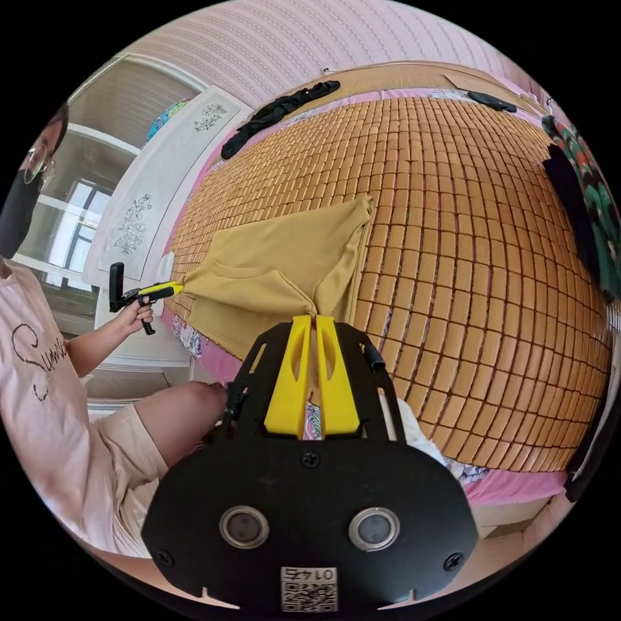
**Question:** camera to the spot at (x=377, y=220) distance pls
Report lengths in centimeters.
**Answer:** 24.7 cm.

**Question:** the depth at the spot at (x=449, y=216) in centimeters?
**Answer:** 19.2 cm.

**Question:** Is the spot at (x=452, y=409) located more distant from the camera compared to the spot at (x=222, y=374)?
**Answer:** No.

**Question:** Which is the closer of the two, the spot at (x=246, y=187) or the spot at (x=388, y=332)?
**Answer:** The spot at (x=388, y=332).

